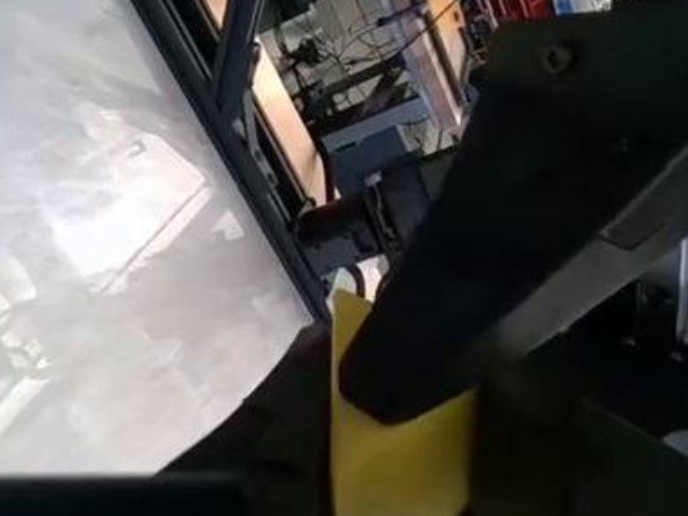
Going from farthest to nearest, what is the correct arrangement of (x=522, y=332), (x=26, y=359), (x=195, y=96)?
(x=195, y=96), (x=26, y=359), (x=522, y=332)

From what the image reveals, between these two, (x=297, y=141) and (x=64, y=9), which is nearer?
(x=64, y=9)

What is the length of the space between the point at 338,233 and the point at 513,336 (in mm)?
391

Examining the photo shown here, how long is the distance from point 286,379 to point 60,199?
0.817ft

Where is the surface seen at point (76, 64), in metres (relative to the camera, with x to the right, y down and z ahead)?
(-0.152, -0.110, 0.328)

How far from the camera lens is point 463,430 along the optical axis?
88mm

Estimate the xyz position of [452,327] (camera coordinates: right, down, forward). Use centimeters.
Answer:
(1.4, 0.9, 7.8)

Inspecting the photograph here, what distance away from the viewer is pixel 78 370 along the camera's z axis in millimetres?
266

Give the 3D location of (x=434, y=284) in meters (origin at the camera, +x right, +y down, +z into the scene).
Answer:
(0.013, 0.004, 0.082)

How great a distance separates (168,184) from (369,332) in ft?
1.029

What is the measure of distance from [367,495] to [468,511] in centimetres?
1.8

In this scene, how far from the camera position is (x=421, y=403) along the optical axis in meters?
0.079

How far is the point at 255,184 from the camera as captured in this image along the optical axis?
1.480 ft

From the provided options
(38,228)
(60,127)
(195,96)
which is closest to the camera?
(38,228)

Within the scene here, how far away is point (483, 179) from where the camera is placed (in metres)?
0.090

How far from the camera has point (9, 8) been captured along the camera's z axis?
295mm

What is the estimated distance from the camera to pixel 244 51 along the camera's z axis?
420 mm

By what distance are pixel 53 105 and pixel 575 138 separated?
0.288 m

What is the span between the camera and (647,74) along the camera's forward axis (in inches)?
3.57

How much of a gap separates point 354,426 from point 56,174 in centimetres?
26.3

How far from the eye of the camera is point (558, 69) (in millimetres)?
99

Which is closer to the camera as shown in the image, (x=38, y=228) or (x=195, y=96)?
(x=38, y=228)
